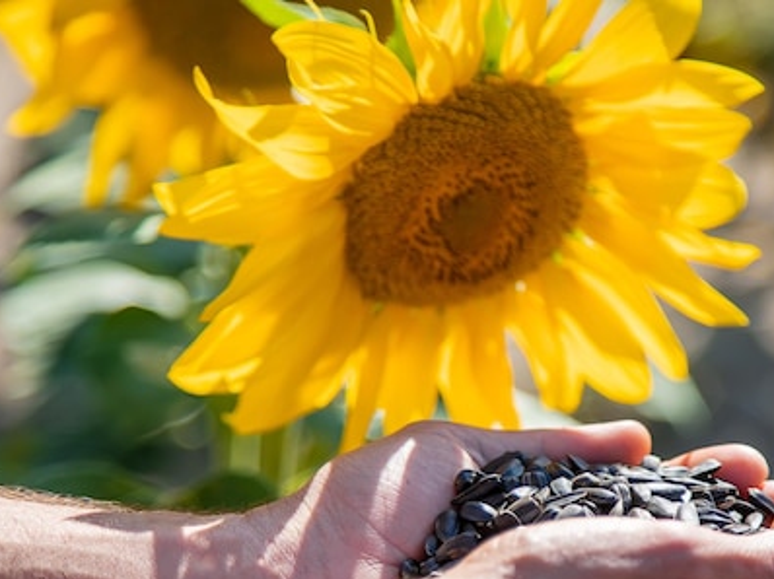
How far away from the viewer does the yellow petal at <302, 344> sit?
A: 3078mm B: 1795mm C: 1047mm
C: 1047mm
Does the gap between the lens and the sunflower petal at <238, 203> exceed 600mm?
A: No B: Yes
B: Yes
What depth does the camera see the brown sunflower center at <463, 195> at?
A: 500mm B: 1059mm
B: 1059mm
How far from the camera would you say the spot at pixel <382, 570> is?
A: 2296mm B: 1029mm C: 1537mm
B: 1029mm
